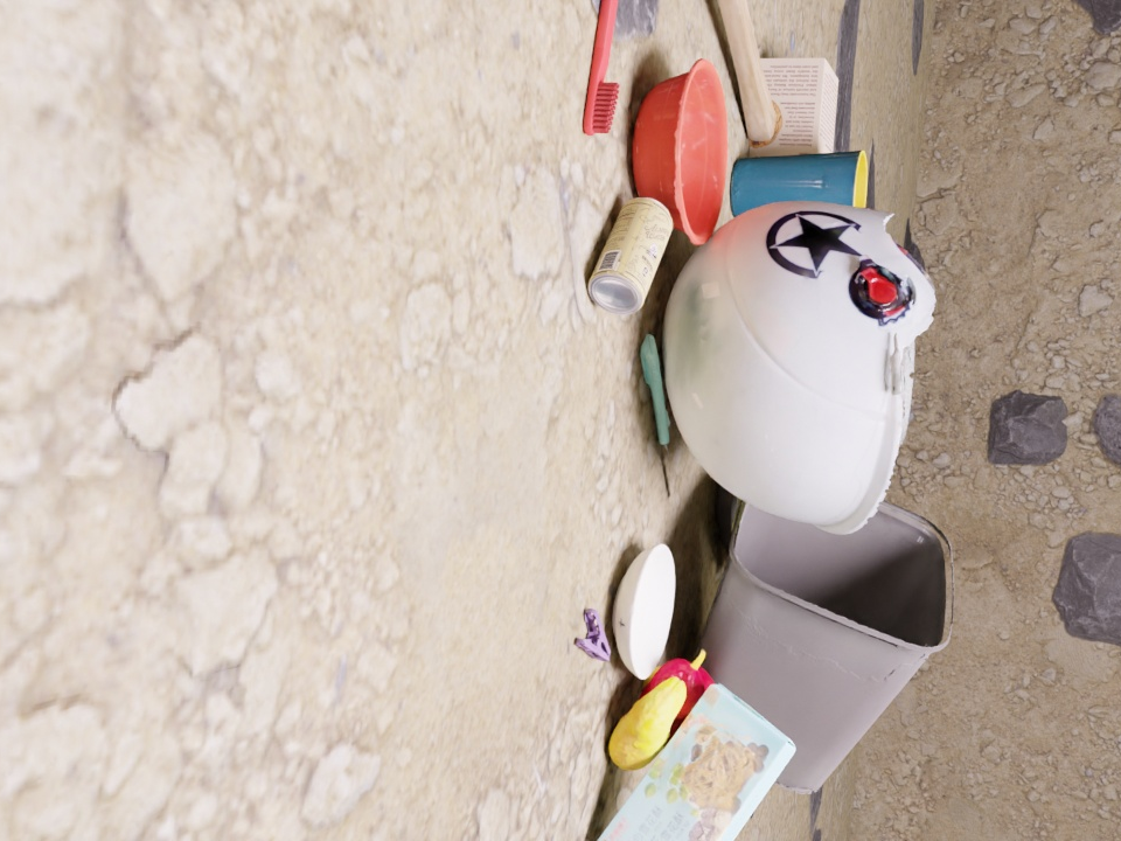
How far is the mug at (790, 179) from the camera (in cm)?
103.1
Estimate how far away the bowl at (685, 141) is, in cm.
77.8
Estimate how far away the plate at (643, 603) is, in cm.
83.4
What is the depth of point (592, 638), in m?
0.756
